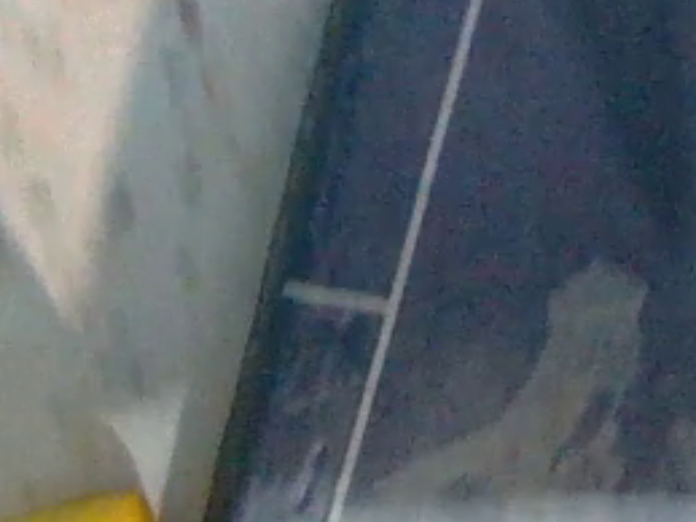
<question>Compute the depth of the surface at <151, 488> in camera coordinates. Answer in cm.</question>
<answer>9.8 centimetres</answer>
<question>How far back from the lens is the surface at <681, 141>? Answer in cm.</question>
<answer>9.0 centimetres</answer>
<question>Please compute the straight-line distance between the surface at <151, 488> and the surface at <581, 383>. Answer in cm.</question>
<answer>4.0 centimetres</answer>
